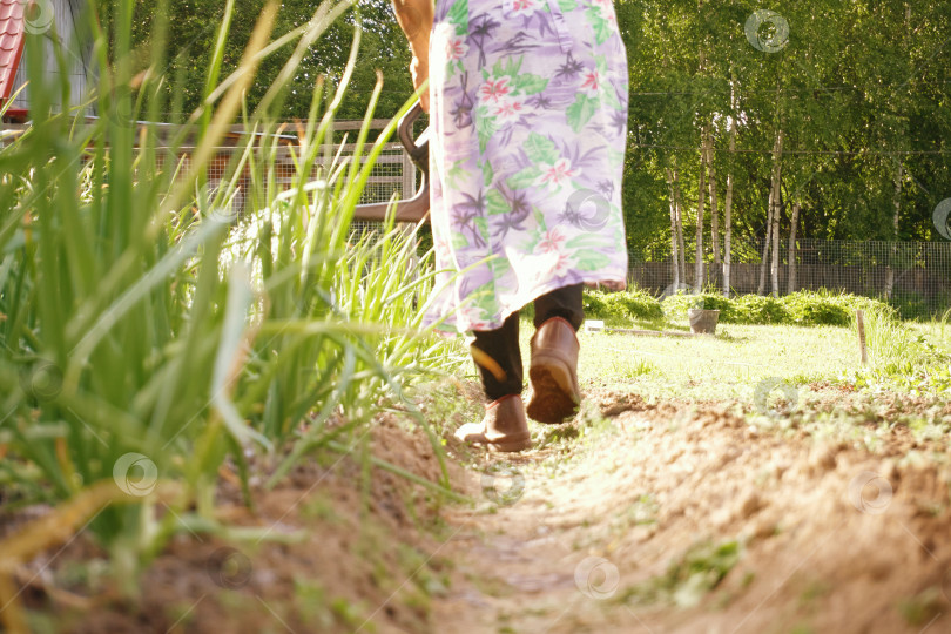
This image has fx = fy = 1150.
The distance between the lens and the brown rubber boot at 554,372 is 2.78 meters.
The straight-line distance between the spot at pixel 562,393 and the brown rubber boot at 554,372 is 0.08 meters.
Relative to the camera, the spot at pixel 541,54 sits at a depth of 2.96 meters.
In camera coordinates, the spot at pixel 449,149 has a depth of 3.05 meters.
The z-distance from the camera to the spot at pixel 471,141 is 3.04 meters.
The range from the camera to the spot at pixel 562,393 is 2.84 meters.
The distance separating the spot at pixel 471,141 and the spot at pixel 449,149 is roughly 0.06 meters.
